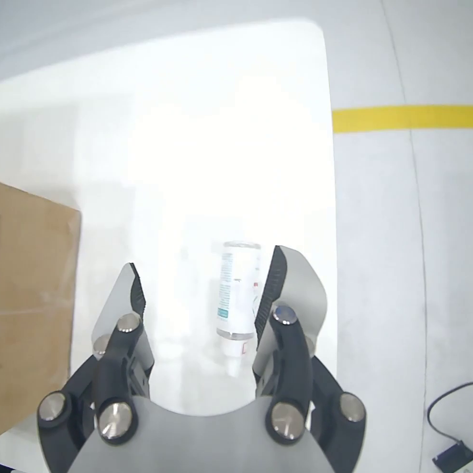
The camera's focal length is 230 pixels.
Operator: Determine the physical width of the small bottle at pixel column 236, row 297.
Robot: Around 3.6 cm, I'd say.
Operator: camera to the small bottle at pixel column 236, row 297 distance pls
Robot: About 21.9 cm from the camera.
